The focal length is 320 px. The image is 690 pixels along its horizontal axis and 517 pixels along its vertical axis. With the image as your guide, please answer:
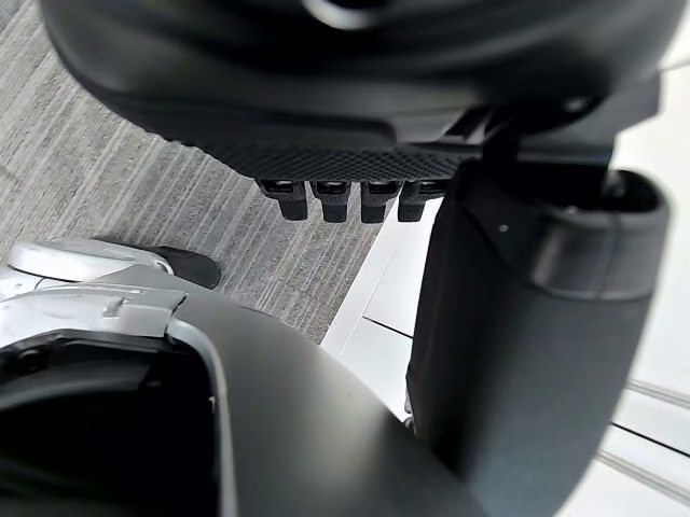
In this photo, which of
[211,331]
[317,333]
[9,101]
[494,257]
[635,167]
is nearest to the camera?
[494,257]

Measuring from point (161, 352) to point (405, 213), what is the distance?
4.40 inches

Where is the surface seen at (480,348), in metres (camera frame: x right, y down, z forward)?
(0.017, 0.011, 0.046)

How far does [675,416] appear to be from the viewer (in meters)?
0.237

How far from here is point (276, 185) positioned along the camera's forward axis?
121 mm

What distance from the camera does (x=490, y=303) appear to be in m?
0.044

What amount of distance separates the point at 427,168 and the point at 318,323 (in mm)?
610

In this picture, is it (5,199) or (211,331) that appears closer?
(211,331)

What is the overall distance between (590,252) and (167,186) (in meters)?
0.603

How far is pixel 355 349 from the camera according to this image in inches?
22.85

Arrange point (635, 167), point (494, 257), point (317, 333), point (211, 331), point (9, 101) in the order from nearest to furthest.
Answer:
point (494, 257), point (211, 331), point (635, 167), point (9, 101), point (317, 333)

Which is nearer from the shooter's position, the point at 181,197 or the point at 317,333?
the point at 181,197

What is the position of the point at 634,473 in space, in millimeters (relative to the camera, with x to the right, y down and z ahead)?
(213, 156, 242)

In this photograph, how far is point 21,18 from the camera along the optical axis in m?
0.408

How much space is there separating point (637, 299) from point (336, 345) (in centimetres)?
61.0

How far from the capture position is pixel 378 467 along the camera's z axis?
50 millimetres

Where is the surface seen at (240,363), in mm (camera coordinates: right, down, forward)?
(-23, 18, 62)

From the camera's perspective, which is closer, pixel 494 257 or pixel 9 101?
pixel 494 257

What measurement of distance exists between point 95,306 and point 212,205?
525 mm

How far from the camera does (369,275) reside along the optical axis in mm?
662

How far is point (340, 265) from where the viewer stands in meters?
0.675

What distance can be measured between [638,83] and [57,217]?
2.094 ft

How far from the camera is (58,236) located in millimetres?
464
